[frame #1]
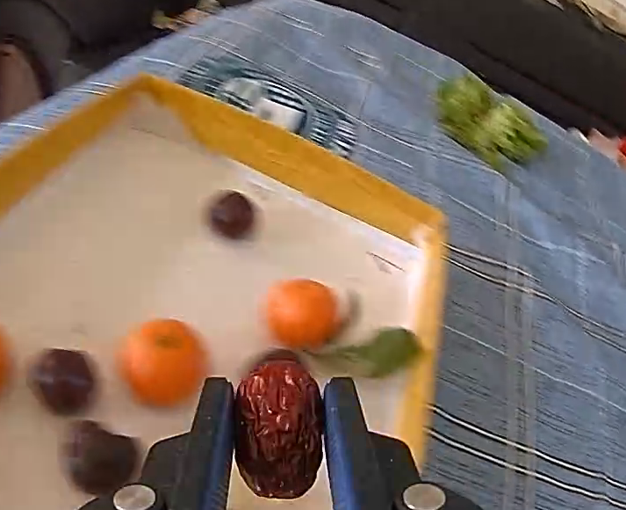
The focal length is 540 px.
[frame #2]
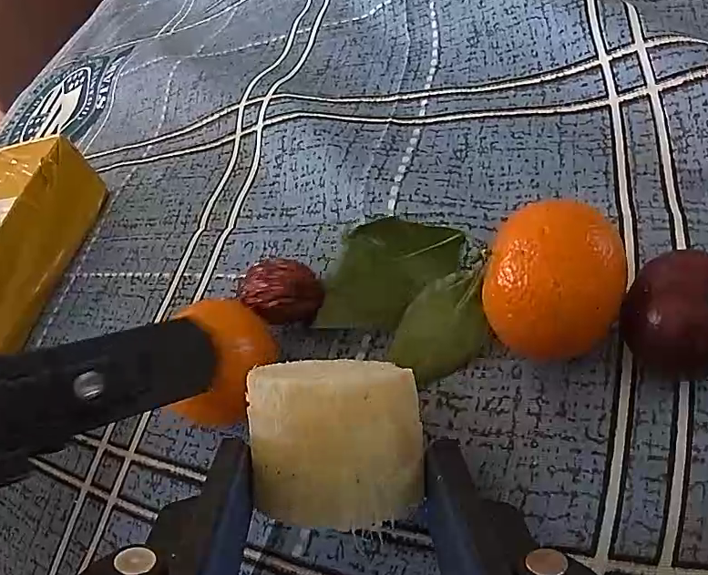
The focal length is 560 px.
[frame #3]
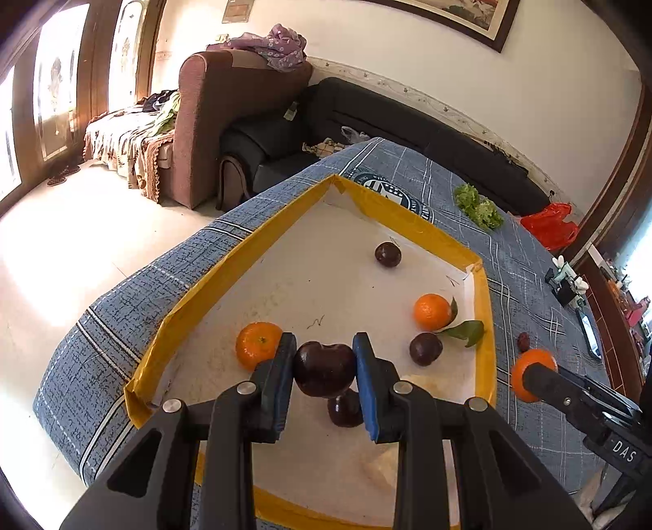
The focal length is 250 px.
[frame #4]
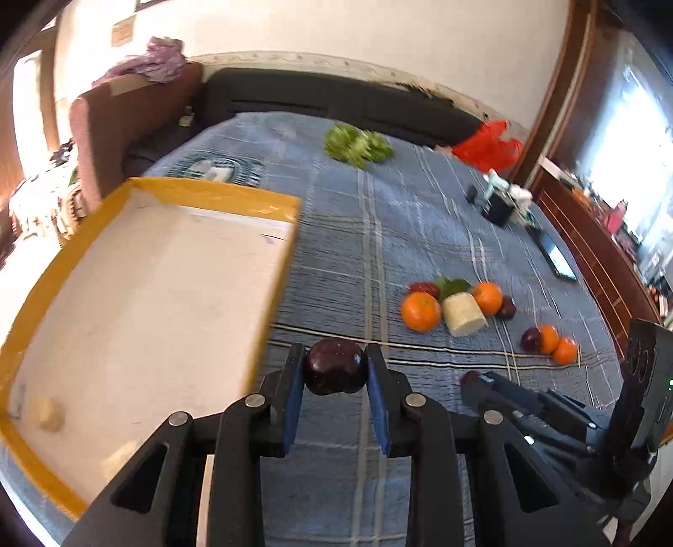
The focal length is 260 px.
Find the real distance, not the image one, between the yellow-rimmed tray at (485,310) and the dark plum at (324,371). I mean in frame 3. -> 21.3 cm.
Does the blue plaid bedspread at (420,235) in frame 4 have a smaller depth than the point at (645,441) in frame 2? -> No.
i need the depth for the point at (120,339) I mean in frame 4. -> 15.2 cm.
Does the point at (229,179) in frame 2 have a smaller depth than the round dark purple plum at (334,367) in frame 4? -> No.
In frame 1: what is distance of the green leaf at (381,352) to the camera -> 25.7 cm.
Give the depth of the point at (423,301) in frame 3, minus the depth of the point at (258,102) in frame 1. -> -23.2 cm.
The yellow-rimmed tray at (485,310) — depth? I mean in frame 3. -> 22.7 cm.
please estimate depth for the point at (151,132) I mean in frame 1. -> 35.5 cm.
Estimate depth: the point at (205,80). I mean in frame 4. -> 118.5 cm.
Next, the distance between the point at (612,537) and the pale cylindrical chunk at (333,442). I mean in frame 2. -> 6.3 cm.
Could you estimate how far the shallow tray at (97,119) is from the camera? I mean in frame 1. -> 31.3 cm.
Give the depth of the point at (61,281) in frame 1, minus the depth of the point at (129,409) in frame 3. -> 16.6 cm.
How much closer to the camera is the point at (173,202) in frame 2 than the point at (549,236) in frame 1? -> 23.0 cm.
